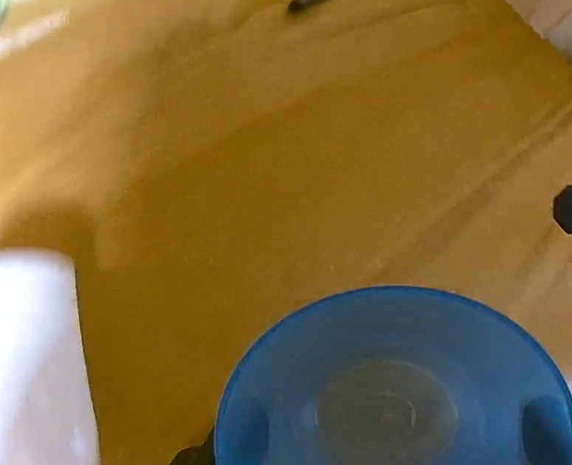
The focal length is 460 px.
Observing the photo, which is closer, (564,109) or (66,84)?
(66,84)

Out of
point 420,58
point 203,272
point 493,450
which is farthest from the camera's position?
point 420,58

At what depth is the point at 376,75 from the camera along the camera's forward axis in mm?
321

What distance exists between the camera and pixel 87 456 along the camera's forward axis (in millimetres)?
170

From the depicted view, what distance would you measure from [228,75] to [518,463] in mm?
282

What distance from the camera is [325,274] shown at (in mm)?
256

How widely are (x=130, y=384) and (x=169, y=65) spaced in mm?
200

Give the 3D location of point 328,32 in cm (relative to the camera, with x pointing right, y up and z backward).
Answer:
(2.6, 15.4, -32.8)

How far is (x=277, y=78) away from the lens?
30.1 cm

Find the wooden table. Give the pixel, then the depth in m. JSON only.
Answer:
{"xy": [257, 145], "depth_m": 0.278}

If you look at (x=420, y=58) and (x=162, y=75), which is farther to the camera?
(x=420, y=58)

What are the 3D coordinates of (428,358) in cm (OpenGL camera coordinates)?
(2.8, -2.5, -8.5)

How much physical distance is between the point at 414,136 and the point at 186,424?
0.236 m

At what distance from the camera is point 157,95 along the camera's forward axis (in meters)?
0.279

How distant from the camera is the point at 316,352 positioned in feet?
0.295

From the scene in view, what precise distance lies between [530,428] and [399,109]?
27.5 centimetres

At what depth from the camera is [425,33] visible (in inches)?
13.94

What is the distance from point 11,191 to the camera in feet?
0.778
